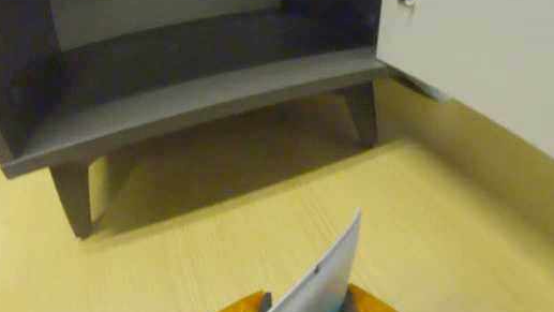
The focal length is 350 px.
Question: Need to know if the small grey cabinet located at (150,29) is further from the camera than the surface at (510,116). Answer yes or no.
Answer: Yes

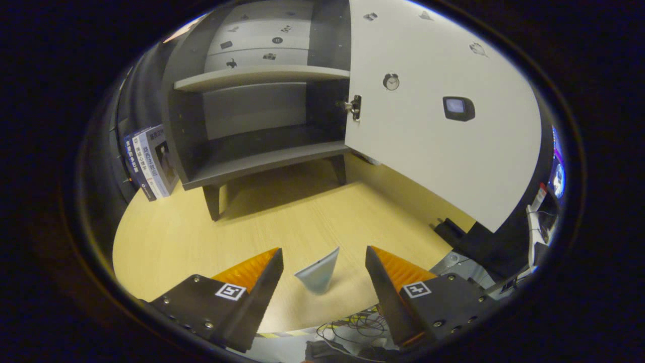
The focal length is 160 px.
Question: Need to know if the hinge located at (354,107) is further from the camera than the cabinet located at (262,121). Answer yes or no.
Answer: No

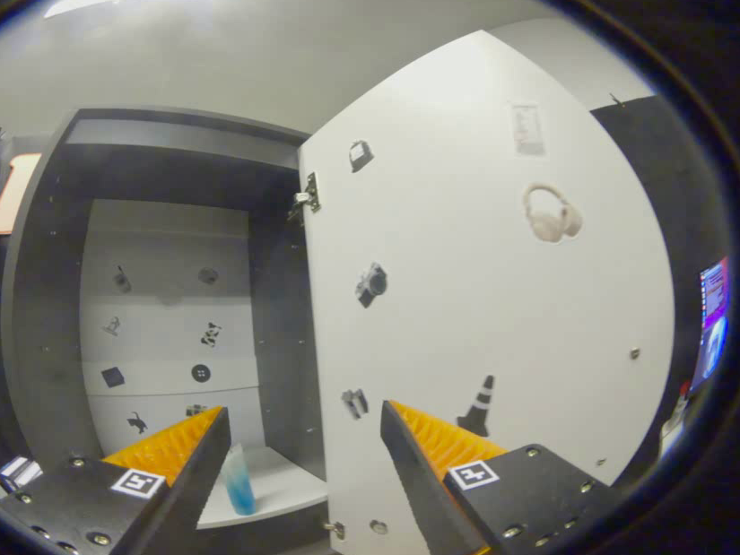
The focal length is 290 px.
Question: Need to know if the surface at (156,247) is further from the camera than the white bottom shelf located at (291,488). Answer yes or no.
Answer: Yes

